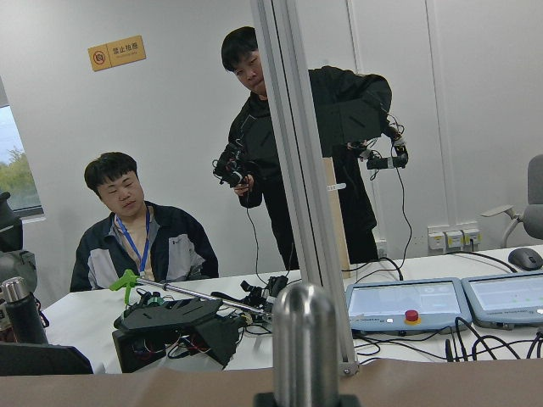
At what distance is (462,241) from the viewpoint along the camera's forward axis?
243.0 cm

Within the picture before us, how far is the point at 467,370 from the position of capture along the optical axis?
23.90 inches

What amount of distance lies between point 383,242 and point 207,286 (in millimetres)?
1527

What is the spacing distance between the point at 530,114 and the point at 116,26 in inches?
103.67

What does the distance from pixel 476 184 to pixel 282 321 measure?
2619mm

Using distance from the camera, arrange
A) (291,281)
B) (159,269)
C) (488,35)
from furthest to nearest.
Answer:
(488,35) > (159,269) > (291,281)

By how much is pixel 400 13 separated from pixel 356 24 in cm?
25.5

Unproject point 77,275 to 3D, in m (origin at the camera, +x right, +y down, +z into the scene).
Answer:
(-0.832, 0.315, 1.673)

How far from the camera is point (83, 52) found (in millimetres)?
2665

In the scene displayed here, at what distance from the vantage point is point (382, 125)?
3.770ft

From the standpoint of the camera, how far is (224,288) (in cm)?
136.8

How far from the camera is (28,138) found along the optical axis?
2899 mm

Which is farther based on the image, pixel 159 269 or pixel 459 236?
pixel 459 236

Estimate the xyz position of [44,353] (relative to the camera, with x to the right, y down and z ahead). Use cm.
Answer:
(-50.4, 33.4, 86.5)

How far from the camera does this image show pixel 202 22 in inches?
97.79

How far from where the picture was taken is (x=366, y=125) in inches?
44.94

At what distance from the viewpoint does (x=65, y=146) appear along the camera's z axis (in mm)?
2858

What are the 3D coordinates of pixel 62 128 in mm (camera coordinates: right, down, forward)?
(-1517, -533, 2829)

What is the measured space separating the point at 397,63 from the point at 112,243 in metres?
1.875

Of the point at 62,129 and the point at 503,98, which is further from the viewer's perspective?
the point at 62,129

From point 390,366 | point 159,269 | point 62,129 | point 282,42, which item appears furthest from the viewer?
point 62,129

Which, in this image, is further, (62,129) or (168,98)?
(62,129)

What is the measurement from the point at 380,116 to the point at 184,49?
181.9cm
